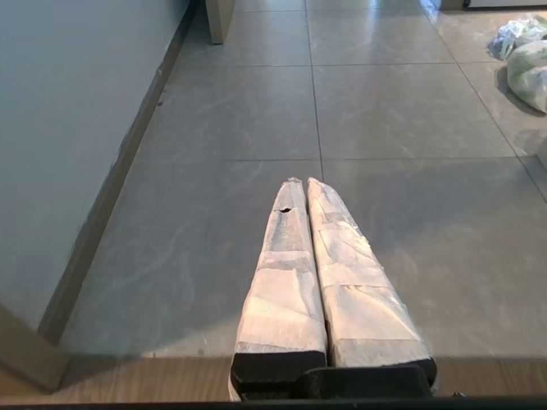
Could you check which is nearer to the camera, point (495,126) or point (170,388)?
Point (170,388)

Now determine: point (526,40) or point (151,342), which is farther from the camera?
Point (526,40)

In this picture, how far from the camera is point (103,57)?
1.01 metres

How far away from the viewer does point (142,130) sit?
1.26 metres

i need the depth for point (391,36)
1.75 metres

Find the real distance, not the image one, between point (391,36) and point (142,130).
1.24 metres

